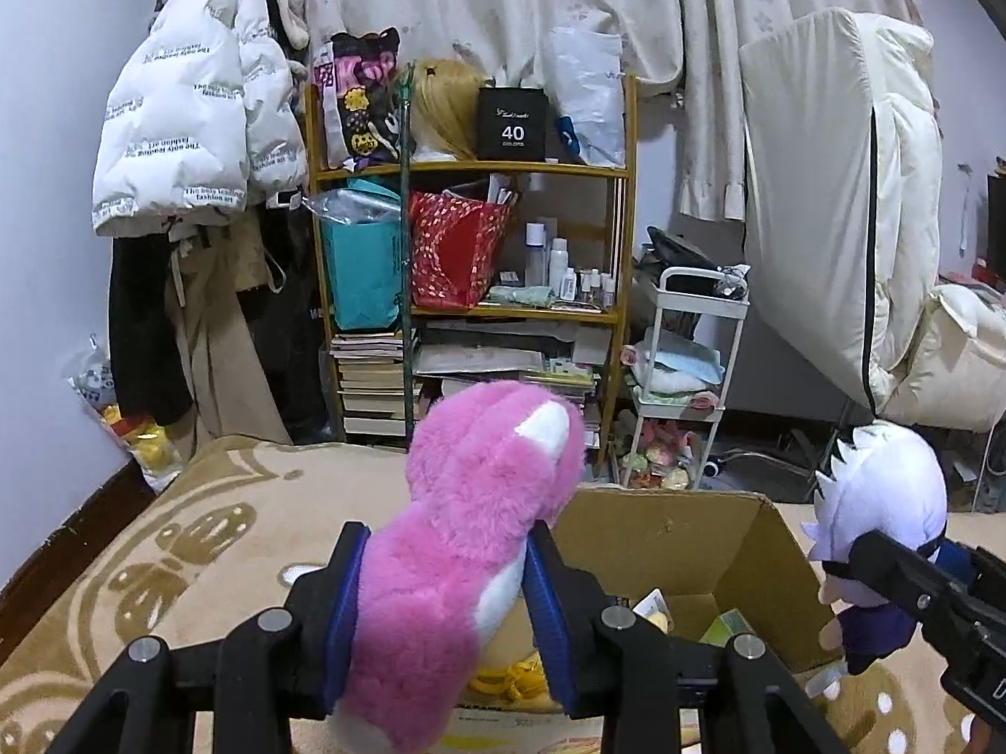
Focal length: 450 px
Q1. Suppose a camera move to centre the cardboard box at (716, 553) is too small. Which side of centre will the cardboard box at (716, 553) still be on, right or left? Return JSON.
A1. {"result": "right"}

Q2. If someone accidentally deleted half the image and the part of the cardboard box at (716, 553) vanished, which half went, right or left? Return JSON.
A2. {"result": "right"}

